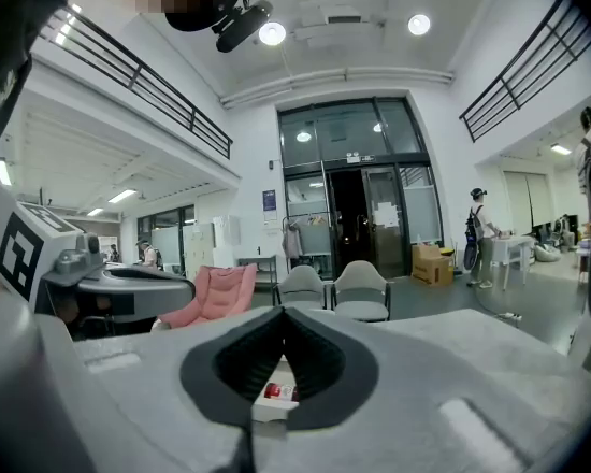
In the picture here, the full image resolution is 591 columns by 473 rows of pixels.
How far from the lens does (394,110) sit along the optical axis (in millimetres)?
3335

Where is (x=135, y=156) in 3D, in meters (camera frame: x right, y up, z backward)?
(-2.658, 1.328, -1.796)

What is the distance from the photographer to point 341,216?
3.60 metres

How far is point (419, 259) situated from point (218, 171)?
4396 millimetres

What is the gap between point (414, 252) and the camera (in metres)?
3.10

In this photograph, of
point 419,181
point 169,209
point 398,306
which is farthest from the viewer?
point 169,209

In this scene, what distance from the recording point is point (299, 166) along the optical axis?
11.918ft

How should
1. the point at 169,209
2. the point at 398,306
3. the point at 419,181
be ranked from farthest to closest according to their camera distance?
the point at 169,209 > the point at 419,181 > the point at 398,306

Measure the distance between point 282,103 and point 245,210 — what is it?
9.807ft

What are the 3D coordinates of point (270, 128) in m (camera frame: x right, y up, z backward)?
(-0.587, 2.662, -3.484)

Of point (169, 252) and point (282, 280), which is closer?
point (282, 280)

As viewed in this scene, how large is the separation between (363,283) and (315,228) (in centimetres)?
217.9

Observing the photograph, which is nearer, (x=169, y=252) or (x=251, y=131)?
(x=251, y=131)

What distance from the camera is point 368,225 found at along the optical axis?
3.48m

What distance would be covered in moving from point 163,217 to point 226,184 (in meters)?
3.24

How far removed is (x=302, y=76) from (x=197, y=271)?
5.30 meters

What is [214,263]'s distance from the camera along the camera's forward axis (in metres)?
3.31

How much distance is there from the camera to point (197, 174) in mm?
2556

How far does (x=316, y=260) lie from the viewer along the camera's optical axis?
3655mm

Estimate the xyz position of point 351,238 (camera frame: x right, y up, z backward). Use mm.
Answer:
(1267, -41, -3576)

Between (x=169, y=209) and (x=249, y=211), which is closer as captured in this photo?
(x=249, y=211)

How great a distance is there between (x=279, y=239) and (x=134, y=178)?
11.635ft

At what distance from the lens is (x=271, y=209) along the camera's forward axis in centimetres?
349.3
